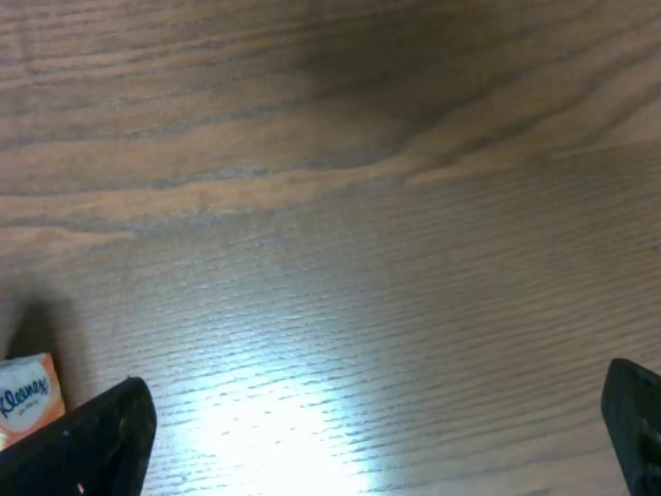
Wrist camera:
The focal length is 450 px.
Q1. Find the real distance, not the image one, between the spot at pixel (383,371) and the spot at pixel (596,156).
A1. 6.3 in

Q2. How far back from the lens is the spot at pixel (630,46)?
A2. 8.7 in

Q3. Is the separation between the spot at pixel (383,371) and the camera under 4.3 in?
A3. No

